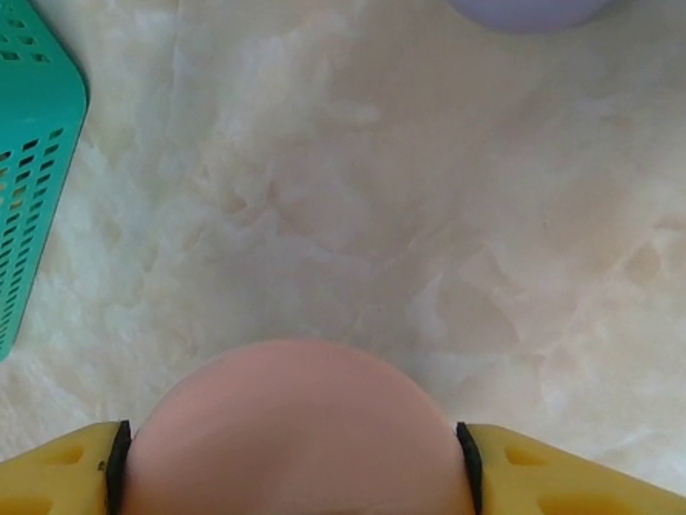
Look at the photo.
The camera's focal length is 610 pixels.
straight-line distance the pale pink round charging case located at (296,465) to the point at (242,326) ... 7 inches
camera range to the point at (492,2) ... 5 inches
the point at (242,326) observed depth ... 10 inches
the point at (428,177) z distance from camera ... 7 inches
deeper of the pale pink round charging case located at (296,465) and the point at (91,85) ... the point at (91,85)
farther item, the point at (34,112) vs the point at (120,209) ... the point at (120,209)
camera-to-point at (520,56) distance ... 6 inches
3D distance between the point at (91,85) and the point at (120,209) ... 2 inches
